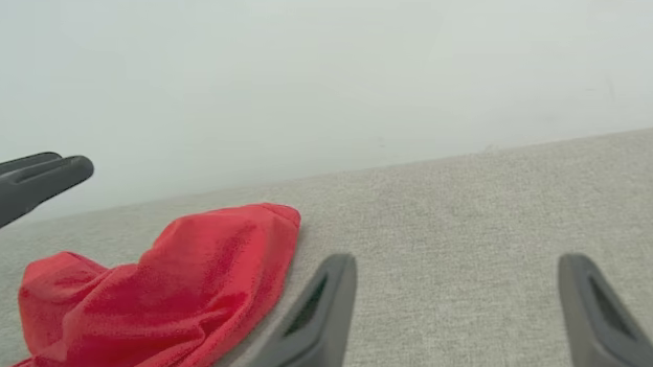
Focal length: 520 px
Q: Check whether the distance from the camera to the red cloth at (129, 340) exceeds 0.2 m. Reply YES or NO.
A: YES.
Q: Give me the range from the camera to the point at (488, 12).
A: Relative to the camera, the point at (488, 12) sits at a depth of 0.528 m.
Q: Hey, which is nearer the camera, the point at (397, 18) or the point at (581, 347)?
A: For the point at (397, 18) versus the point at (581, 347), closer to the camera is the point at (581, 347).
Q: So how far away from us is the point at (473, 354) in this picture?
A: From the viewpoint of this photo, the point at (473, 354) is 0.241 m away.
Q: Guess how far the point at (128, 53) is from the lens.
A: The distance between the lens and the point at (128, 53) is 0.632 m.
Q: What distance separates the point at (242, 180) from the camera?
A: The photo places the point at (242, 180) at a depth of 0.692 m.
